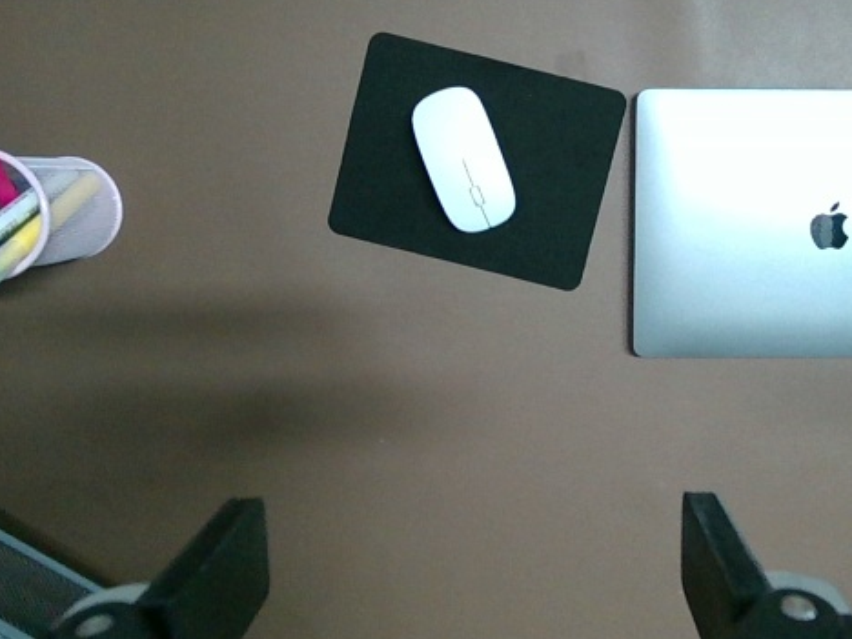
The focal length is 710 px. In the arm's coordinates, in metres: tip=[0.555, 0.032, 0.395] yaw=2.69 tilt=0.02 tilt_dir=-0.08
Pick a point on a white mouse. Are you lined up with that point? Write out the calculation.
White mouse: pixel (463, 155)
Where the gripper would land: (519, 275)
Offset right in the image ≈ -0.040 m
Offset up in the image ≈ 0.095 m
Image right, in the arm's axes = (cos(yaw), sin(yaw)) = (cos(2.69), sin(2.69)) = (-0.900, 0.436)
Image up, in the arm's axes = (-sin(yaw), cos(yaw)) = (-0.436, -0.900)
Move = offset right * image right + offset up * image up = -0.040 * (-0.900, 0.436) + 0.095 * (-0.436, -0.900) = (-0.005, -0.103) m
Goal = tip + move = (0.555, 0.032) + (-0.005, -0.103) = (0.550, -0.071) m
Length of the move = sqrt((-0.005)^2 + (-0.103)^2) = 0.103 m
Lined up (within 0.02 m)? 0.103 >= 0.02, so no
